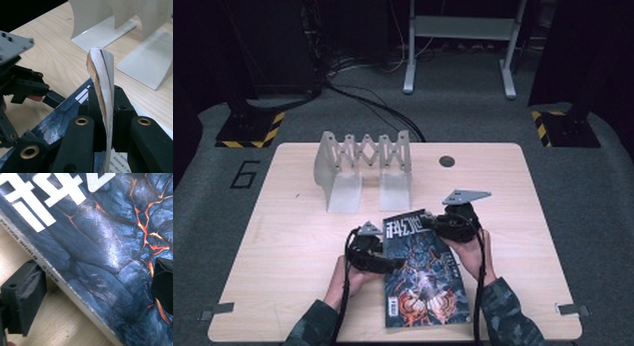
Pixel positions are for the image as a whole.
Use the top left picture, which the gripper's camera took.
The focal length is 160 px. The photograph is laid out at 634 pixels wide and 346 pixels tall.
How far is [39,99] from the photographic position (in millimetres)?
240

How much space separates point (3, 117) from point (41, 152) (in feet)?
0.47

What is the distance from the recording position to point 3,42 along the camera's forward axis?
16.7 cm

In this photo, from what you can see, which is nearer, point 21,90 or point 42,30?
point 21,90

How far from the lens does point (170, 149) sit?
0.05 metres

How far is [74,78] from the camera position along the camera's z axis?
0.29 m

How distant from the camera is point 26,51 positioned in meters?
0.38

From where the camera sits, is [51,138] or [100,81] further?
[51,138]

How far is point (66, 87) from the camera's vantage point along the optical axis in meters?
0.28

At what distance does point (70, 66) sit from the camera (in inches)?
12.31

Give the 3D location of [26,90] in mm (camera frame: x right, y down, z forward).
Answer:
(-83, 5, 218)

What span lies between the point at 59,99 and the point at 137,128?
0.615 feet

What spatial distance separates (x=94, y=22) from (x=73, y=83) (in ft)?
0.61

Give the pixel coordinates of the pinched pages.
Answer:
(101, 68)

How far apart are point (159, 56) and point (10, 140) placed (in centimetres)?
26.5

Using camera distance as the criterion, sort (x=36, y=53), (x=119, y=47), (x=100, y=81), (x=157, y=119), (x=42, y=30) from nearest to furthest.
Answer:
(x=100, y=81) < (x=157, y=119) < (x=119, y=47) < (x=36, y=53) < (x=42, y=30)

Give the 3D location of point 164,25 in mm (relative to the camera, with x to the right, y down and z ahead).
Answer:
(169, -132, 333)

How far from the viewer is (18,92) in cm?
21.5
